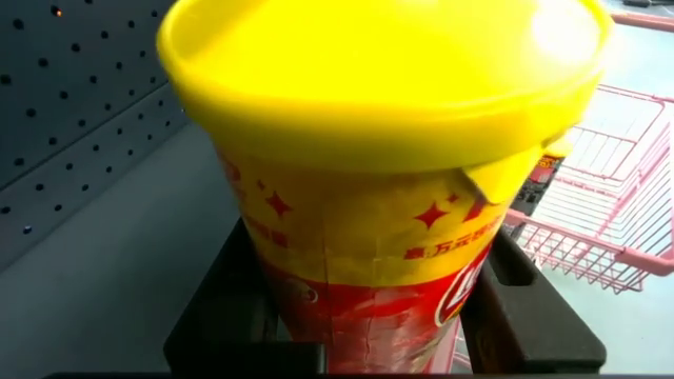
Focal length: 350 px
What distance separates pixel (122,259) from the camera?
Approximately 10.1 inches.

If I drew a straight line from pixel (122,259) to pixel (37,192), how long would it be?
Approximately 3.3 inches.

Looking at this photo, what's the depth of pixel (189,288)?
Approximately 9.5 inches.

